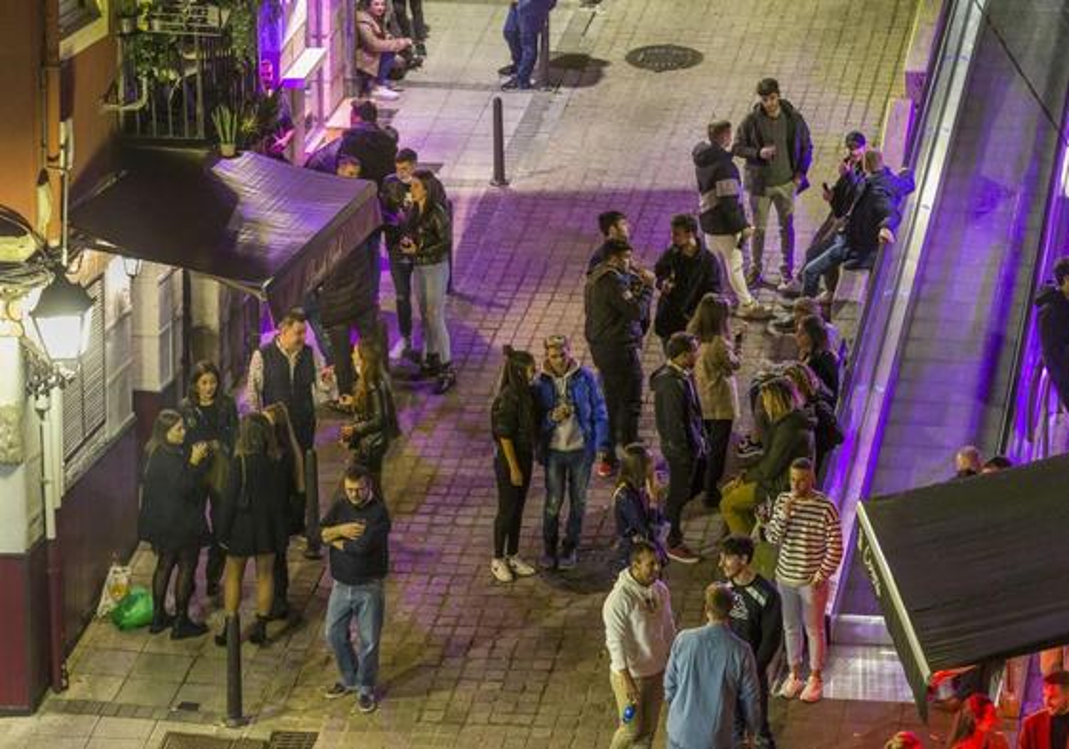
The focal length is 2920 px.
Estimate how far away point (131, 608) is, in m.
19.984
